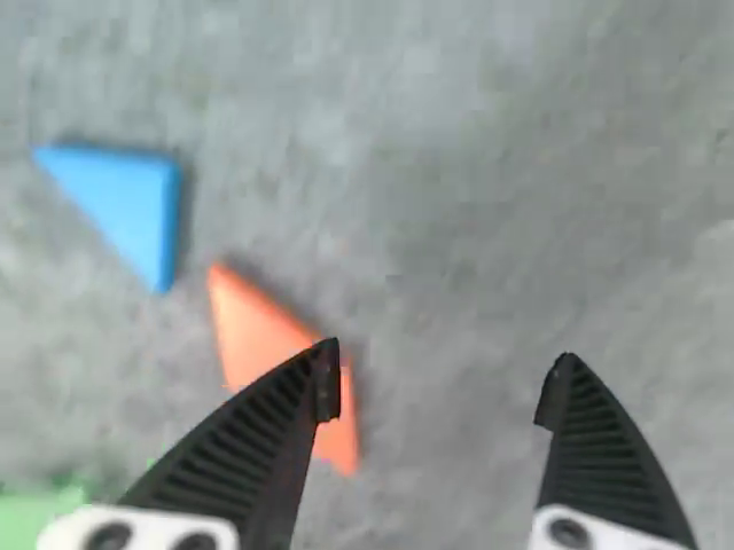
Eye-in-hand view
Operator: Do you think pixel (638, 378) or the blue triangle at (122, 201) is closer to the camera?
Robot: The blue triangle at (122, 201).
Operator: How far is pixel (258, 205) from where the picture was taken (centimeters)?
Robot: That's 14.7 centimeters.
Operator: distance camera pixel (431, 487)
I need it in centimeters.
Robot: 17.4 centimeters, roughly.
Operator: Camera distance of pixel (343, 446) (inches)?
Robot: Depth: 6.4 inches.
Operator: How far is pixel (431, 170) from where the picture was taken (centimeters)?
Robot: 14.9 centimeters.
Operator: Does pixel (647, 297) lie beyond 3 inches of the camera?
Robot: yes
